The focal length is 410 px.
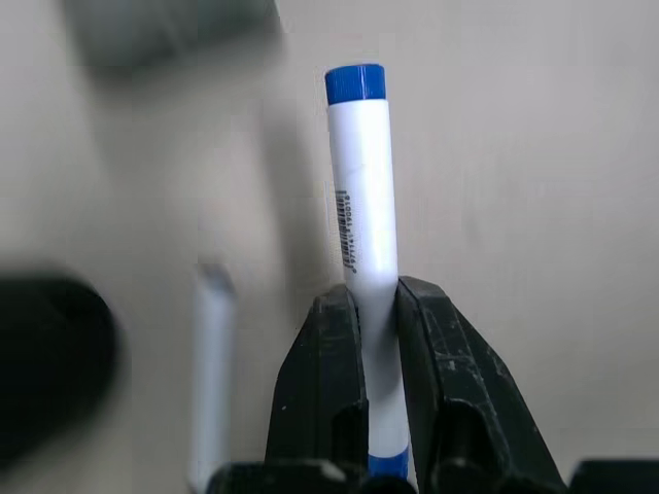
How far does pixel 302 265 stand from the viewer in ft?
0.453

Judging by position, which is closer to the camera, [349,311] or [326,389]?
[326,389]

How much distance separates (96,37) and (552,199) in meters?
0.157

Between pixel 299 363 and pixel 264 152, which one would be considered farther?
pixel 264 152

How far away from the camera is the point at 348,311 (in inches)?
3.29

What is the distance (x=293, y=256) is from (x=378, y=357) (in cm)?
5.4

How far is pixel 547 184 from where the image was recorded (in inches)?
5.29

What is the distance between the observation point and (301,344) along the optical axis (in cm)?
7.5

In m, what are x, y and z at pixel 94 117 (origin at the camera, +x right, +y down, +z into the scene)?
(-0.079, -0.044, 0.134)

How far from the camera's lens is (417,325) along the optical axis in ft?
0.250

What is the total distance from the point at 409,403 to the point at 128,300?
0.106 metres

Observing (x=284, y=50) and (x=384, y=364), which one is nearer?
(x=384, y=364)

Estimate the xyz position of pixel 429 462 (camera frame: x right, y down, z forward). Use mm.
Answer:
(16, 34, 65)

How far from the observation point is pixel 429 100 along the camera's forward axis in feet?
0.442

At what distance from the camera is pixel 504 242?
0.444ft

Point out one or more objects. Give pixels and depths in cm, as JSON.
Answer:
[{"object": "blue-capped marker", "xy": [362, 196], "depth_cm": 9.0}]

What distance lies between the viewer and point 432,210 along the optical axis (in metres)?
0.136
